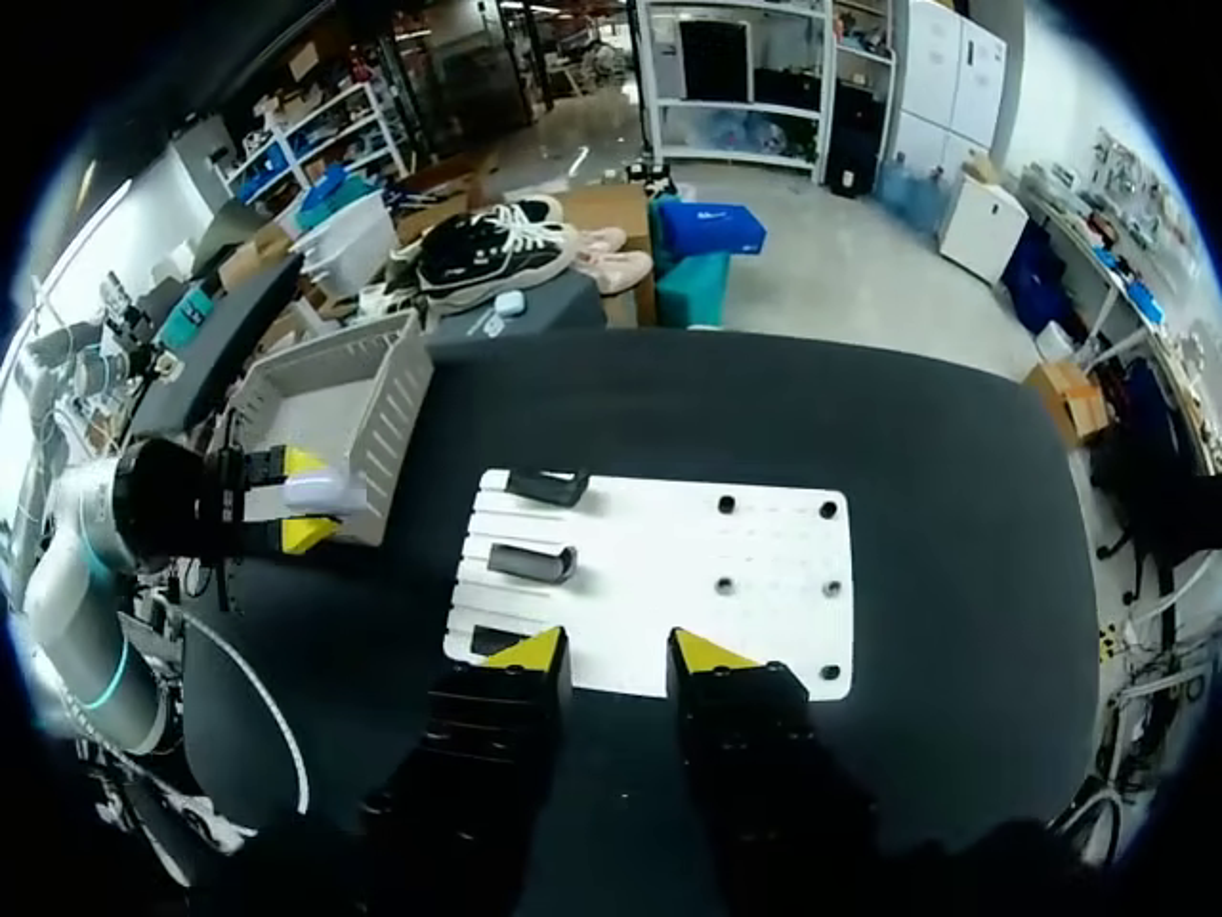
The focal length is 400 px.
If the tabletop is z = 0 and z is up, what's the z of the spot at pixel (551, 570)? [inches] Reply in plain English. Its height is 1.1 inches.
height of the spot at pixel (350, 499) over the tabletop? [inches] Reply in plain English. Its height is 5.4 inches.
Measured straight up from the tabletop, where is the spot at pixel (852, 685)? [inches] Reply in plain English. Its height is 0.0 inches.
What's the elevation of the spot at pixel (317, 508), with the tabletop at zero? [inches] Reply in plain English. Its height is 5.5 inches.
